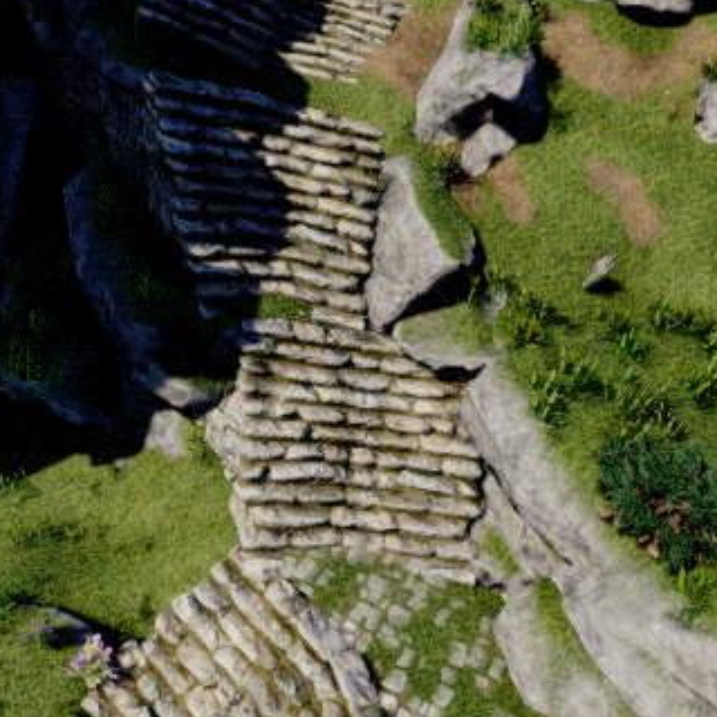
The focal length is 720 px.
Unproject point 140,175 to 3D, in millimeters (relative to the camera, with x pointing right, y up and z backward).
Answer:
(-3598, 2955, -12947)

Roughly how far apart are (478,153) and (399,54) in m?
2.46

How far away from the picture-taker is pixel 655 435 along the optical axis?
10.5 meters

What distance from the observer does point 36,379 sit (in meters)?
12.3

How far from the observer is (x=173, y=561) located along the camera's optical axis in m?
10.8

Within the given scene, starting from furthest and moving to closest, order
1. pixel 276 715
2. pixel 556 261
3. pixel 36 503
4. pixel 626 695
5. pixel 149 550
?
pixel 556 261, pixel 36 503, pixel 149 550, pixel 276 715, pixel 626 695

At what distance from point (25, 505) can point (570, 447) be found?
8766 mm

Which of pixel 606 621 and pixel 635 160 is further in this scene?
pixel 635 160

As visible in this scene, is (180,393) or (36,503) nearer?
(180,393)

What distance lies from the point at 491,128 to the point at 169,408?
7.62 metres

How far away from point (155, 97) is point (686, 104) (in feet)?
31.9

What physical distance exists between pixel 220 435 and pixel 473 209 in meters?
6.02

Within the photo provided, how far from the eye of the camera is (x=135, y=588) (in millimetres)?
10687

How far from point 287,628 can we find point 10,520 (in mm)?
5240

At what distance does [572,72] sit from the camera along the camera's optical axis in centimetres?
1444

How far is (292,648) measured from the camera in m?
9.25

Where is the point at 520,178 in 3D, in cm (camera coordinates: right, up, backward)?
(306, 325, -1361)

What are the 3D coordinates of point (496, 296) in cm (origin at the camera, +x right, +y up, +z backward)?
(239, 99, -1232)

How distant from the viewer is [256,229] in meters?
12.3

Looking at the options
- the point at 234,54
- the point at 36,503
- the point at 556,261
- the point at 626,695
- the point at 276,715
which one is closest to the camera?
the point at 626,695

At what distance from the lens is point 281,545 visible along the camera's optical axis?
10331 millimetres

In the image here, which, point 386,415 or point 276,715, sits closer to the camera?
point 276,715

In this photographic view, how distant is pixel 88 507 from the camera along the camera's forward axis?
39.1 feet
